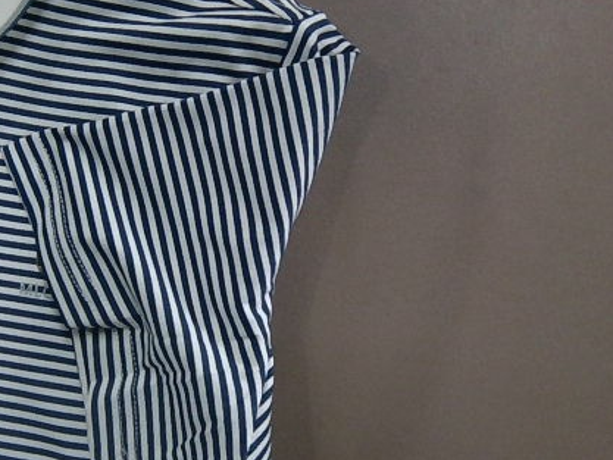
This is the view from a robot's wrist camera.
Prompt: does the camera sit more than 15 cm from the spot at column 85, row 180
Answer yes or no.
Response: yes

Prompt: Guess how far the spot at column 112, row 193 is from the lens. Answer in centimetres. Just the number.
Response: 30.7

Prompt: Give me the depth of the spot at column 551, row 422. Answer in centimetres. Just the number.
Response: 29.8

